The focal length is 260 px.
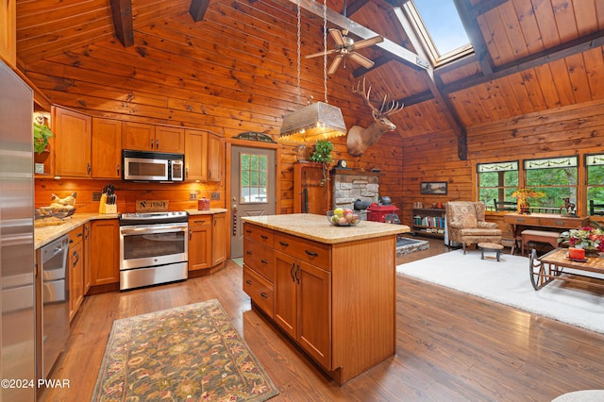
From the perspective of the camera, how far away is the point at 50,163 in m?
2.95

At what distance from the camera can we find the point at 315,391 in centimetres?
161

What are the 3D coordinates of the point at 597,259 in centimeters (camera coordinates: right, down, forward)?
(351, 69, 304)

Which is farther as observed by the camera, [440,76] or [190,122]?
[440,76]

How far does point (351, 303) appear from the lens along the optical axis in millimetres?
1706

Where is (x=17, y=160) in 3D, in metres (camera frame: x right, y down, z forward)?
(-1.33, -0.19, 1.20)

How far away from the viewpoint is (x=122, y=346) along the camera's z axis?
2.07 m

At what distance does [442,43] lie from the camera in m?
5.39

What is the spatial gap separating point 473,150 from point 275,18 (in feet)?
18.3

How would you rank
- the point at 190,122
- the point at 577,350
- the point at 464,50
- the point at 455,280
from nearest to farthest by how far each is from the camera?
the point at 577,350
the point at 455,280
the point at 190,122
the point at 464,50

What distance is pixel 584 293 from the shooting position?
3021 mm

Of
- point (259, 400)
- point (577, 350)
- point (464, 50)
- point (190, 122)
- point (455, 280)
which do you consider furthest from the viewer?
point (464, 50)

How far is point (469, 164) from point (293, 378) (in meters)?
6.80

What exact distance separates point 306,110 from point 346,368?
6.94 ft

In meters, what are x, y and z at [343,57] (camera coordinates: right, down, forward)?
(0.54, -1.90, 3.38)

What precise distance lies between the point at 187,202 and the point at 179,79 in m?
2.07

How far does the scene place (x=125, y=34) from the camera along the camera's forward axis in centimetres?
356

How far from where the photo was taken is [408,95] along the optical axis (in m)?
6.69

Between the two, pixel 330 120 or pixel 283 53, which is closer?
pixel 330 120

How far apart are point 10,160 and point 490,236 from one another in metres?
6.40

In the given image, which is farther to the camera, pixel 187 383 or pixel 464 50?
pixel 464 50

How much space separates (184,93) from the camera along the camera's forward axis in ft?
14.3

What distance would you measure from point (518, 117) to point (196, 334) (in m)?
7.31
